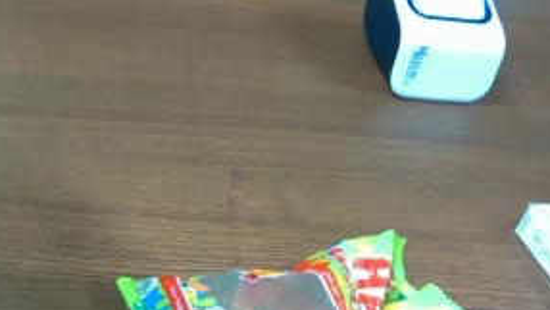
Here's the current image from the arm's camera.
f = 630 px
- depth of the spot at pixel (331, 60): 563mm
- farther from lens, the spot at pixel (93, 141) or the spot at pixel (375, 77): The spot at pixel (375, 77)
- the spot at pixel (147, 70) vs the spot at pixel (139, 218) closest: The spot at pixel (139, 218)
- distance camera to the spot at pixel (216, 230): 378mm
